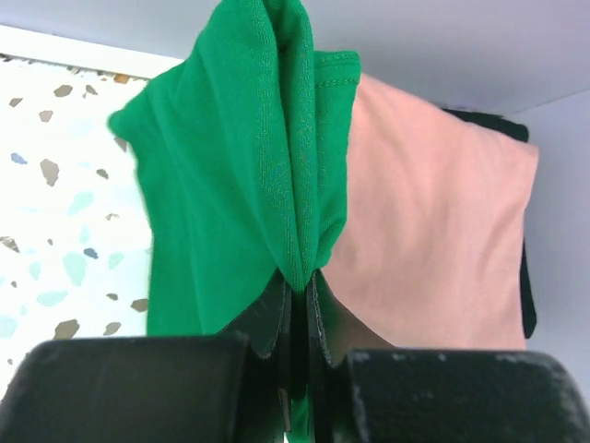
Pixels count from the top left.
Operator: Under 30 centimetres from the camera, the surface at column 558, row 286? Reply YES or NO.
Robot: NO
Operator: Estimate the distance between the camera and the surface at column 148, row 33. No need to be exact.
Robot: About 26 centimetres
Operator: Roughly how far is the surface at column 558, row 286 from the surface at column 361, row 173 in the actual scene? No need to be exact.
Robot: About 26 centimetres
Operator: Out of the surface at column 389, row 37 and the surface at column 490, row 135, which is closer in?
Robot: The surface at column 389, row 37
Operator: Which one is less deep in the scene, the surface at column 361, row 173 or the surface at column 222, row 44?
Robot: The surface at column 222, row 44
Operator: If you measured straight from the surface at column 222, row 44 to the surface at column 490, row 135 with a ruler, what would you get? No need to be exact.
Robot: About 30 centimetres
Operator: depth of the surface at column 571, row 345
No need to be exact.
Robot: About 35 centimetres
